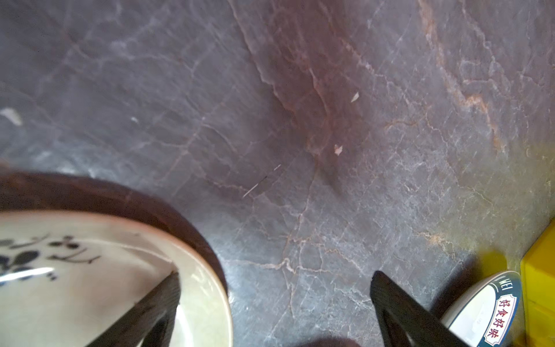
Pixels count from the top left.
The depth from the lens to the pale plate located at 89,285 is 3.3 in.
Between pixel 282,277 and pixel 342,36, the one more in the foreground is pixel 342,36.
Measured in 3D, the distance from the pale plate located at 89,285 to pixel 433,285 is 10.7 in.
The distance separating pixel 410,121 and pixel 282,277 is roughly 5.1 in.
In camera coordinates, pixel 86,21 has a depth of 2.6 in.
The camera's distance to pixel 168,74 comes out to 3.1 in.
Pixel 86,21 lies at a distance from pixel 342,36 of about 4.2 in.
